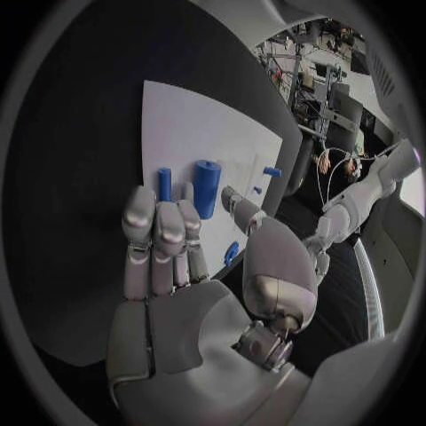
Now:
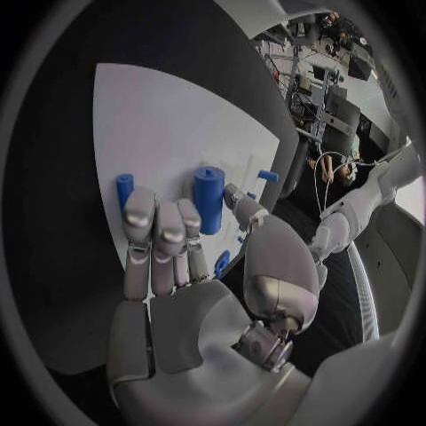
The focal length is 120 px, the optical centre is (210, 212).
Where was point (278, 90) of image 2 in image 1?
[278, 92]
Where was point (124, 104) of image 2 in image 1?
[158, 113]
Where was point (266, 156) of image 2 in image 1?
[270, 154]
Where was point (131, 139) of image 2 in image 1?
[163, 141]
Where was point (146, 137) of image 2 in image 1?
[174, 139]
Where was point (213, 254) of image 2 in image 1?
[222, 245]
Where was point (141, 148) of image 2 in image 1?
[170, 148]
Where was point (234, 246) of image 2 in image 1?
[242, 238]
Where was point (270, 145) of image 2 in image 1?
[273, 143]
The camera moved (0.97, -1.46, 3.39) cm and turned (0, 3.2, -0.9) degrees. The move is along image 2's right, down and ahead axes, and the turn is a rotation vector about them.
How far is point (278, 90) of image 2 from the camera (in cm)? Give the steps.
Same point in image 1: (278, 92)
Lens distortion: too large to triangulate
Depth ≈ 19.1 cm
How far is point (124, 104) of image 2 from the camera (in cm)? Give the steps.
Same point in image 1: (158, 113)
Lens distortion: too large to triangulate
Depth ≈ 6.5 cm
